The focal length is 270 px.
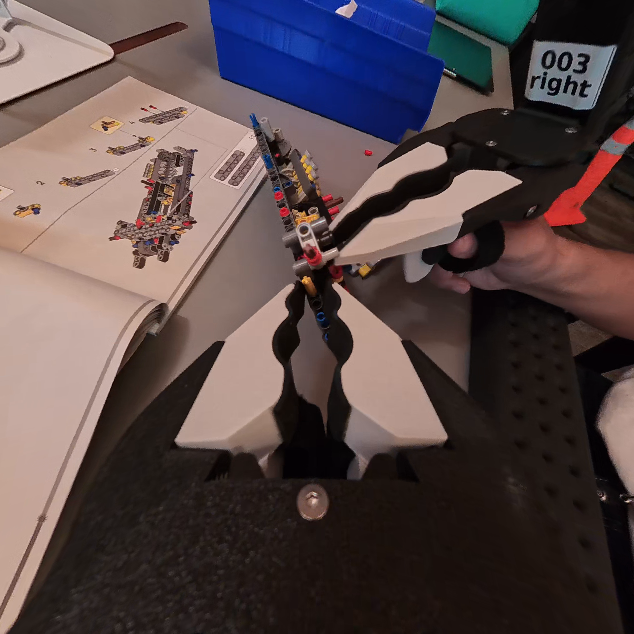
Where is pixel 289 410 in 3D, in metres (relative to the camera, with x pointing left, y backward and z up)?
(0.008, -0.073, -0.026)

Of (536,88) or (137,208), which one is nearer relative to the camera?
(536,88)

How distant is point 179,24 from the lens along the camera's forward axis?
400 mm

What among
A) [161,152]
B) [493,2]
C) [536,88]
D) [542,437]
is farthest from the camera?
[493,2]

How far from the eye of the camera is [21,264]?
16.8cm

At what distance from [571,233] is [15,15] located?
103.30 inches

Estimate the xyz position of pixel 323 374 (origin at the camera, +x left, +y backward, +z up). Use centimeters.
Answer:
(-0.5, -20.3, -4.4)

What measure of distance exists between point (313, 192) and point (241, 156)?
0.174m

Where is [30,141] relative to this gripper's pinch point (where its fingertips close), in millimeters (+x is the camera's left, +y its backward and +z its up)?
(250, -79, 138)

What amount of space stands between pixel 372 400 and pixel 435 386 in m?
0.020

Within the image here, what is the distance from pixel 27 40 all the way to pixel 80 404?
428 mm

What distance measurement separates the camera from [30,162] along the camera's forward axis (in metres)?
0.221

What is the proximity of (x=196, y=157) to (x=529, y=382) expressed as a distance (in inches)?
14.79

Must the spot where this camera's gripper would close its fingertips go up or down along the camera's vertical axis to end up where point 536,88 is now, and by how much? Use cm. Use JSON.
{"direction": "up", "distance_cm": 11.9}

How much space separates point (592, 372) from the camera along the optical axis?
14.80 inches

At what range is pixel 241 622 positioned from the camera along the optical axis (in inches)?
1.47

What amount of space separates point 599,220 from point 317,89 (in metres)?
2.780

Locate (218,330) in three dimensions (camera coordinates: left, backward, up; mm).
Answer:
(74, -198, -10)

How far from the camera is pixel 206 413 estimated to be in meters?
0.070

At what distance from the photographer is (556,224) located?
176.7 cm

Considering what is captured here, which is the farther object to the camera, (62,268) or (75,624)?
(62,268)

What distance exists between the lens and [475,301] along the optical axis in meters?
0.272

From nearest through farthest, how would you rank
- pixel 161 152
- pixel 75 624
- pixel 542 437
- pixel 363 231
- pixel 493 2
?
pixel 75 624 → pixel 363 231 → pixel 542 437 → pixel 161 152 → pixel 493 2

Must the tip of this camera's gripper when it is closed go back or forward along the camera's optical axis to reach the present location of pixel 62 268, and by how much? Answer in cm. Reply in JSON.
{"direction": "forward", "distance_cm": 2.2}

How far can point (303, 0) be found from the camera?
28.0cm

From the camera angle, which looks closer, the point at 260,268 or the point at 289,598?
the point at 289,598

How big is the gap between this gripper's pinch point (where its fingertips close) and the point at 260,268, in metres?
0.099
